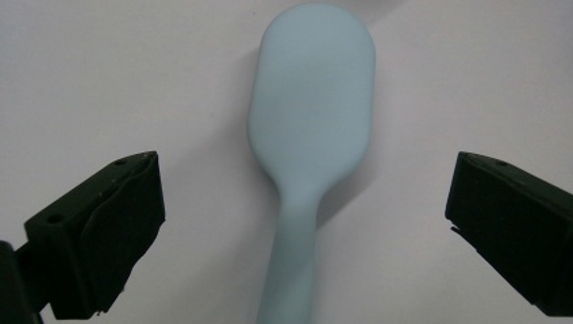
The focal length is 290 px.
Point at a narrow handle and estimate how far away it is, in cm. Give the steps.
Location: (285, 307)
Endpoints: (269, 262), (312, 265)
Apparent size = √((312 - 269)² + (265 - 262)²) = 43 px
Real size ≈ 2.2 cm
Distance from the camera = focal length × real size / apparent size = 290 × 2.2 / 43 = 14.8 cm
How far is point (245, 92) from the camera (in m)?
0.212
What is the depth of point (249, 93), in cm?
21.2
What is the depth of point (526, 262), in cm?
6.8
